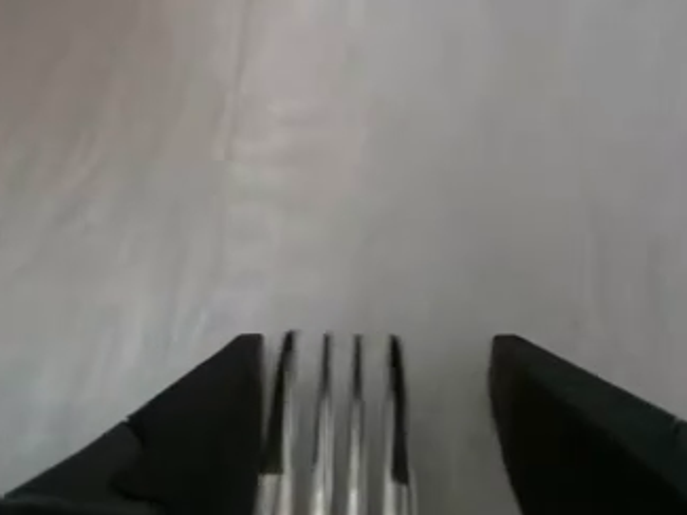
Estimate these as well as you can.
The z-distance from the camera to the spot at <311, 201> is 117mm.
The estimated depth of the spot at <387, 395> from the camera is 105mm.
In this photo, of the spot at <195, 475> and the spot at <565, 70>, the more distant one is the spot at <565, 70>.
